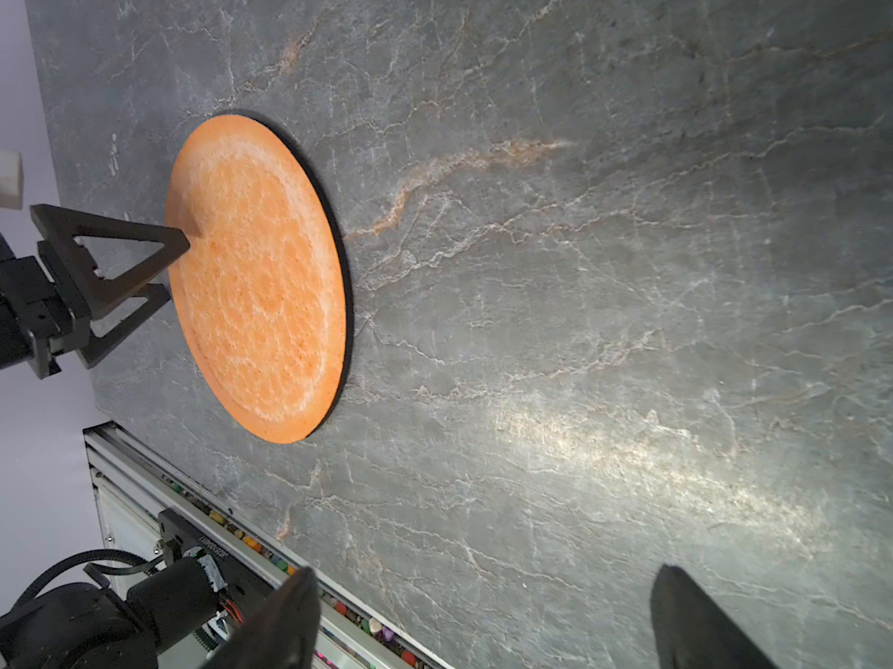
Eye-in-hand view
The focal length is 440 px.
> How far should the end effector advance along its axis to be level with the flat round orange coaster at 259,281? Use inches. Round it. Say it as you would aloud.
Nine inches
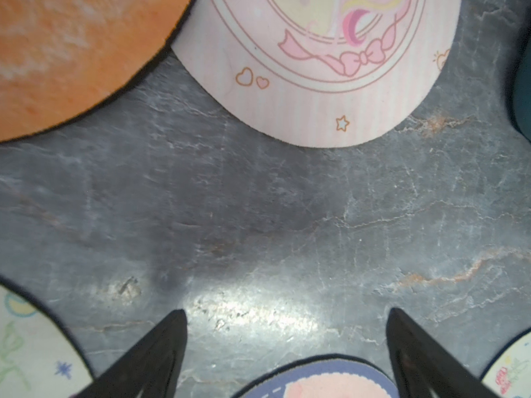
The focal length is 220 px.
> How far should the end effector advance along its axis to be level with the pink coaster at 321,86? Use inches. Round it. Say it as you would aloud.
Three inches
